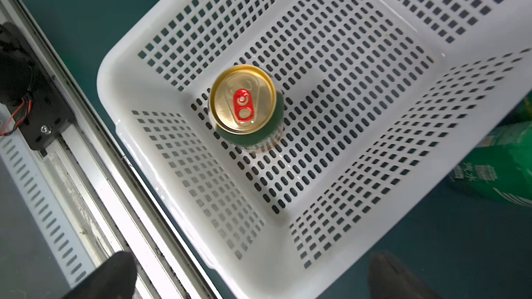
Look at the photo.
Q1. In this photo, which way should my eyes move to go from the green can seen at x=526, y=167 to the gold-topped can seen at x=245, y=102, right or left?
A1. Left

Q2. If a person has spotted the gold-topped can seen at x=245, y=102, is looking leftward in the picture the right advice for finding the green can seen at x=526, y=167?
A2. No

